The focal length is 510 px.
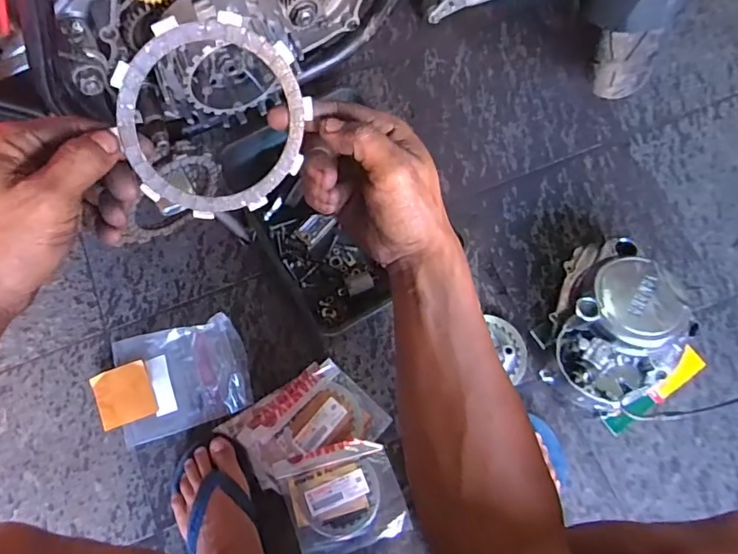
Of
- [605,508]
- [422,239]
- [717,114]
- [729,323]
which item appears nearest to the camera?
[422,239]

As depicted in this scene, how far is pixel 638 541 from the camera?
379 mm

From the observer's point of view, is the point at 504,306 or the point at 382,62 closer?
the point at 504,306

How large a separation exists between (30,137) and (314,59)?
35.5 cm

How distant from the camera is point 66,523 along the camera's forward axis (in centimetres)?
65.3

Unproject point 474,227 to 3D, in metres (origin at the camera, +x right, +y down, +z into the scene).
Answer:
(0.163, -0.079, 0.829)

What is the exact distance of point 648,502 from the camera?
2.383 ft

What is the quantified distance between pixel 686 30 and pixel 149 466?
113.7 centimetres

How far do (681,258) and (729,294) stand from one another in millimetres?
82

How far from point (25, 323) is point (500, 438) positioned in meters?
0.724

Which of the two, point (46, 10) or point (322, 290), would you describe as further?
point (322, 290)

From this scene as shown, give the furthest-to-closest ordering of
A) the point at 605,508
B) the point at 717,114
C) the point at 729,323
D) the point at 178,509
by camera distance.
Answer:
the point at 717,114 → the point at 729,323 → the point at 605,508 → the point at 178,509

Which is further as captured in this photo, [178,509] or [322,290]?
[322,290]

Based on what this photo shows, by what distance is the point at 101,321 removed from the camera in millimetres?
737

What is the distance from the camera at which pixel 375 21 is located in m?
0.516

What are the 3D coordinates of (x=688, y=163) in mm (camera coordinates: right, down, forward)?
(507, -183, 875)

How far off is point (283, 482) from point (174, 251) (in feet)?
1.260

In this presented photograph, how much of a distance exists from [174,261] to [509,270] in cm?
52.2

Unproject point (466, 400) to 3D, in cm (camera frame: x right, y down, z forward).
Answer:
(6.5, 8.4, 35.7)

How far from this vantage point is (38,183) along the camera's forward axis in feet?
0.772

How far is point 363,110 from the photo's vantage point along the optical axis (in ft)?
1.109

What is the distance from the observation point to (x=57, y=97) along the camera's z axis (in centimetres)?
38.5

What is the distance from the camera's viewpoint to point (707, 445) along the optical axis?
0.750 metres
